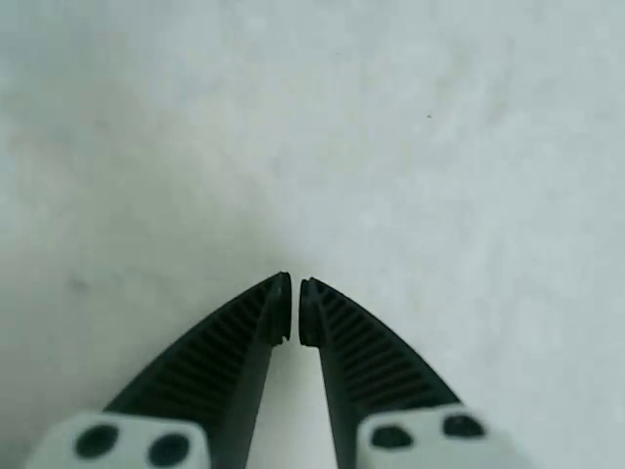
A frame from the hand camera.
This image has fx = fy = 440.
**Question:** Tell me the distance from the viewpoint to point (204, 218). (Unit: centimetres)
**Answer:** Roughly 14.1 centimeters

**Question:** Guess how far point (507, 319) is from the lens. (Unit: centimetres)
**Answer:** Roughly 13.8 centimeters

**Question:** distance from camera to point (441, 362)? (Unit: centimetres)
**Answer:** Roughly 13.7 centimeters

